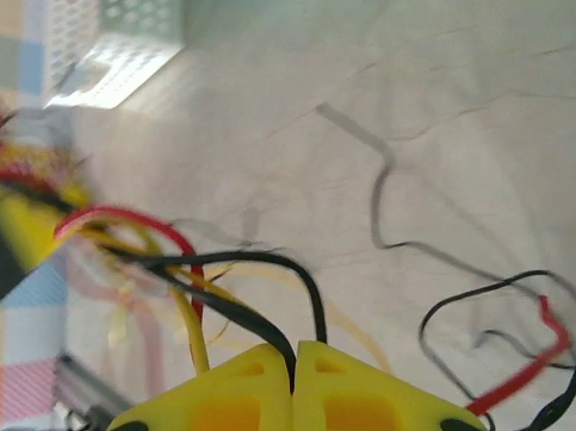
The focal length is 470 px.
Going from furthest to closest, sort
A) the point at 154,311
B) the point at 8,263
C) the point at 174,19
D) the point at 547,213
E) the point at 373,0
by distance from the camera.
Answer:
the point at 154,311 > the point at 174,19 > the point at 373,0 > the point at 8,263 > the point at 547,213

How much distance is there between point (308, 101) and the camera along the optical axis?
0.981ft

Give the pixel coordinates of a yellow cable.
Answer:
(192, 329)

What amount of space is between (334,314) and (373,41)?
15.8 cm

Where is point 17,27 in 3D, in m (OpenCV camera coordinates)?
(-0.446, -0.309, 0.748)

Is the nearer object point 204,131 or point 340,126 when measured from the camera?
point 340,126

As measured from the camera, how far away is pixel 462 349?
8.41 inches

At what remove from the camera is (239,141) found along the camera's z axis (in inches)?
14.22

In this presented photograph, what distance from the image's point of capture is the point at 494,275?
203mm

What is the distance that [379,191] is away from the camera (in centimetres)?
25.2

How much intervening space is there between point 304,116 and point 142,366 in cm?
33.3

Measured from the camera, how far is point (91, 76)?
0.456 m

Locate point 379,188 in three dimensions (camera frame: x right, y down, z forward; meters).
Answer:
(0.049, -0.015, 0.252)

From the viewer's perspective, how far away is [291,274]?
308 millimetres

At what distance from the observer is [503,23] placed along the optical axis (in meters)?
0.200

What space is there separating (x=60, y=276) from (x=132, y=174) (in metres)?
0.355

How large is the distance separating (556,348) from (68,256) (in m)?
0.710

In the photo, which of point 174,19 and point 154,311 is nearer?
point 174,19
